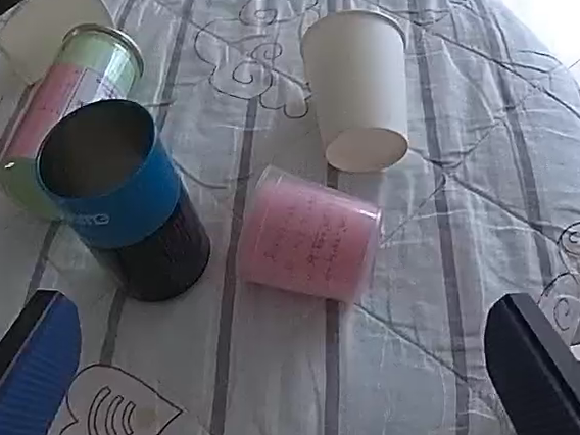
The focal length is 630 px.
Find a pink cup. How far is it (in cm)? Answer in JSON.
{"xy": [309, 236], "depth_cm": 32.0}
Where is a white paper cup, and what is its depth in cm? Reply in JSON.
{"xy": [359, 89], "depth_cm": 38.2}
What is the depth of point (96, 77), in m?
0.42
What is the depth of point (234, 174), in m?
0.42
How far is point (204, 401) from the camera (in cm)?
31.6
